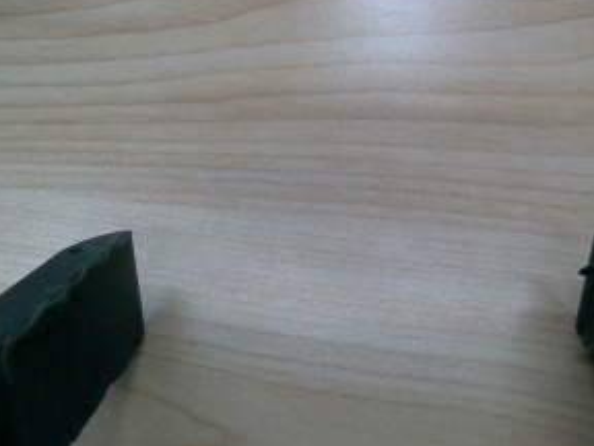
Input: Distance, the surface at (1, 27) to the surface at (48, 281)? Tell me briefly.
Output: 120 millimetres or so.
Input: How far is the surface at (48, 281) from me, looking through this camera? Answer in a sentence.
Output: It's roughly 67 millimetres from the lens.
Input: Distance of the surface at (273, 290) from the lens? Tell me briefly.
Output: Close to 103 millimetres.
Input: I'd like the distance from the camera to the surface at (549, 81). Tell me briefly.
Output: Roughly 125 millimetres.
Input: Please determine how far apart the surface at (161, 368) and the surface at (549, 81) are. Tell me briefly.
Output: Roughly 128 millimetres in a straight line.
Input: Which is the more faraway one, the surface at (510, 321) or the surface at (1, 27)? Answer in a sentence.
Output: The surface at (1, 27) is the farther one.
Input: Is the surface at (417, 250) nearer than 67 millimetres to the camera or not?
Output: no
Input: Depth to the surface at (161, 368), please. Answer in a sentence.
Output: The camera is 96 millimetres from the surface at (161, 368).
